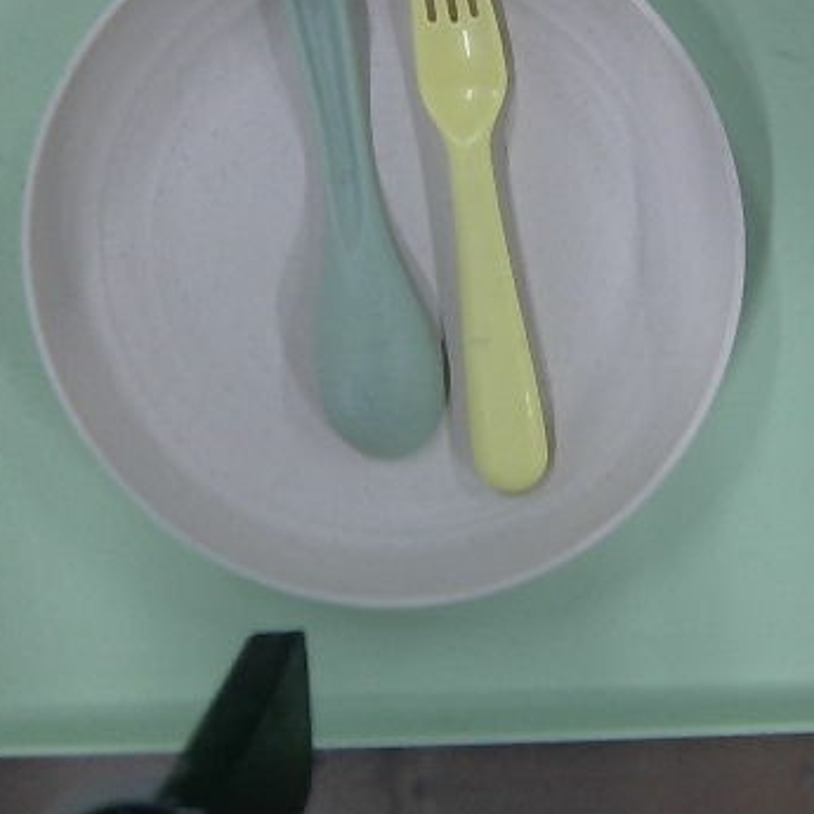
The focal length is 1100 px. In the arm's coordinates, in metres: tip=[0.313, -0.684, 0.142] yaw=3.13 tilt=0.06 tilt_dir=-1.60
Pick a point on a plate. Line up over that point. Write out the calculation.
Plate: at (175, 218)
Going straight down, the gripper lands at: (599, 430)
Offset right in the image ≈ -0.122 m
Offset up in the image ≈ 0.067 m
Image right, in the arm's axes = (cos(yaw), sin(yaw)) = (cos(3.13), sin(3.13)) = (-1.000, 0.012)
Image up, in the arm's axes = (-sin(yaw), cos(yaw)) = (-0.012, -1.000)
Move = offset right × image right + offset up × image up = -0.122 × (-1.000, 0.012) + 0.067 × (-0.012, -1.000) = (0.121, -0.068) m
Goal = tip + move = (0.313, -0.684) + (0.121, -0.068) = (0.434, -0.752) m
Distance to move = √(0.121² + (-0.068)²) = 0.139 m
Lined up already (within 0.02 m)? 0.139 ≥ 0.02, so no
